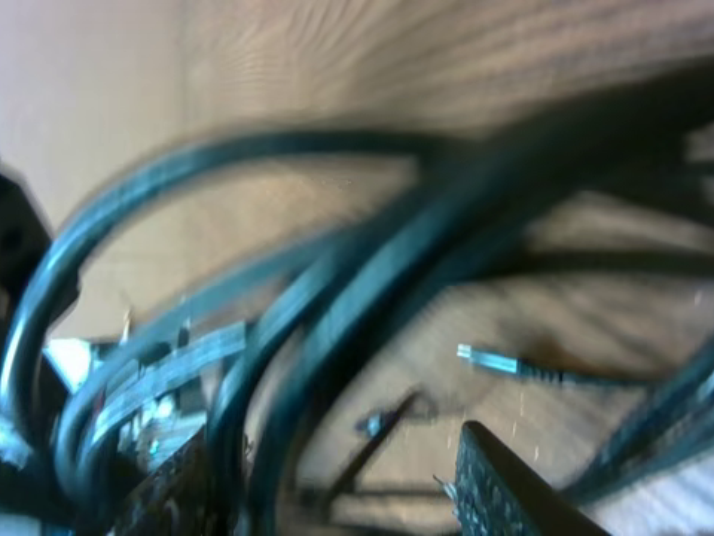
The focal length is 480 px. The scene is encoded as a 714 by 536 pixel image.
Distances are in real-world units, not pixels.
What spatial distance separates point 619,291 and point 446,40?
0.451 ft

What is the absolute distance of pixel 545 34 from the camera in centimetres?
17.3

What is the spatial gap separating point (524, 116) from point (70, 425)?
0.569 feet

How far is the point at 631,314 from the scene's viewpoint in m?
0.150

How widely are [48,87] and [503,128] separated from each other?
782 mm

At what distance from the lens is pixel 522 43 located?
0.182 m

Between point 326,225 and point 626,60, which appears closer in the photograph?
point 626,60

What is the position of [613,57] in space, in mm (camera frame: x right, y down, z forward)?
(81, -66, 150)

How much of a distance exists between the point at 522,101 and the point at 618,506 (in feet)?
0.480

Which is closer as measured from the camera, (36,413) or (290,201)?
(36,413)

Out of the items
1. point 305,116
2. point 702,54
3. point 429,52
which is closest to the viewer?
point 702,54

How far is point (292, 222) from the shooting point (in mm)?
407

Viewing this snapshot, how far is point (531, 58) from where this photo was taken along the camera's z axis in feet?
0.586

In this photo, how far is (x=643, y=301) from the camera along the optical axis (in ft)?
0.480

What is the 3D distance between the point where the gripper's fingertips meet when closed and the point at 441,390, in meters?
0.153

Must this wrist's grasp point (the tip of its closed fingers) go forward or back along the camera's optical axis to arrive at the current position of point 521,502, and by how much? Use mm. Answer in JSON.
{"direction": "back", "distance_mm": 32}

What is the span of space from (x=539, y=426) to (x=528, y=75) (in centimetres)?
13.4

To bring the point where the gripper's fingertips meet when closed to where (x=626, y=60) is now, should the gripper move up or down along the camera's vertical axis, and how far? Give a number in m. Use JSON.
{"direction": "up", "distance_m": 0.098}

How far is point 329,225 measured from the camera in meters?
0.342

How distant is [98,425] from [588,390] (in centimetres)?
14.9

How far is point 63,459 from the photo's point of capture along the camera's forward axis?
3.43 inches

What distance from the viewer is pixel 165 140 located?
820 mm

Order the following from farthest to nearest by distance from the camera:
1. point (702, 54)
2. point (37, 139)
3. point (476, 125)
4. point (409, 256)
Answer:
point (37, 139) → point (476, 125) → point (702, 54) → point (409, 256)

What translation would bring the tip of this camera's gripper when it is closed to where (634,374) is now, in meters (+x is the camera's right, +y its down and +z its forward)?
(0.087, -0.001, 0.055)

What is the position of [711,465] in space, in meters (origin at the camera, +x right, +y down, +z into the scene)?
(0.098, 0.055, 0.132)

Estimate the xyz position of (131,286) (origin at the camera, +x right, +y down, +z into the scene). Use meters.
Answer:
(-0.403, 0.033, 0.860)

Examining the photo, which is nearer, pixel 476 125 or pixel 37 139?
pixel 476 125
